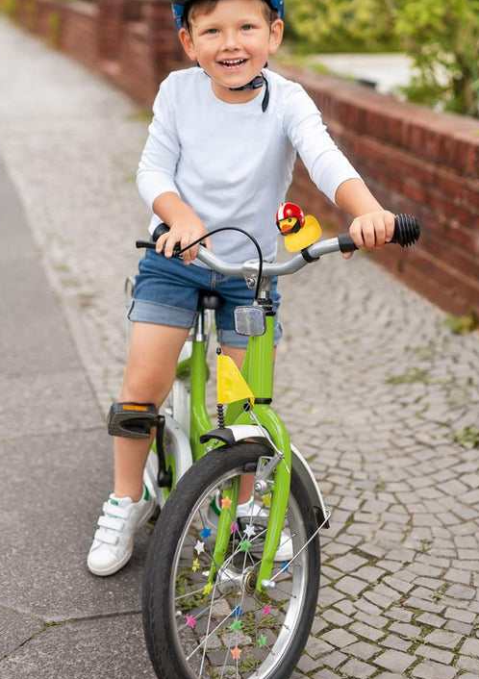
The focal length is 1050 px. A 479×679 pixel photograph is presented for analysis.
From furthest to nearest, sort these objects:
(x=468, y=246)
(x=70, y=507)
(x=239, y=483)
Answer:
(x=468, y=246), (x=70, y=507), (x=239, y=483)

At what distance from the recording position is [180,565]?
10.5 feet

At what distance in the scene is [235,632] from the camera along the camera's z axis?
109 inches

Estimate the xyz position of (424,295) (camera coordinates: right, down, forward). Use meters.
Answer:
(1.03, -0.24, 5.81)

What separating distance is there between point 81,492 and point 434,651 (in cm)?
149

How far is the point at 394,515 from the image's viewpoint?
3614 millimetres

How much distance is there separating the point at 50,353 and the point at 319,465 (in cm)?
181

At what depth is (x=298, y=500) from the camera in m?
2.64

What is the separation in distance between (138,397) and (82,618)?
2.16 ft

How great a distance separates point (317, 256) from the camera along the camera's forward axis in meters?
2.38

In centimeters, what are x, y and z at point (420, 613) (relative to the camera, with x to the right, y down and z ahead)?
(53, 80, 306)

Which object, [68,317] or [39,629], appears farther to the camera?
[68,317]

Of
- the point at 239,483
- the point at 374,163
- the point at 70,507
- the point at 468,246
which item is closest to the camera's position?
the point at 239,483

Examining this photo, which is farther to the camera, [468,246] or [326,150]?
[468,246]

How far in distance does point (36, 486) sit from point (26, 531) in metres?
0.34

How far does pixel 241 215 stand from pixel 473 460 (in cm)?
163

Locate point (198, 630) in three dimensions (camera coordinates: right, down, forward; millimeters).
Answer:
(-112, 799, 2878)

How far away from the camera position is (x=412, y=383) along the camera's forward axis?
4.71 metres

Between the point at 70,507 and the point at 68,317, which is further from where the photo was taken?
the point at 68,317

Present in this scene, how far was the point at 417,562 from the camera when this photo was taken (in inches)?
131

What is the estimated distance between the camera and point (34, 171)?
9.26 metres

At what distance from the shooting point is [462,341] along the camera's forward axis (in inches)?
201

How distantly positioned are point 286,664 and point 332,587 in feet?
1.84
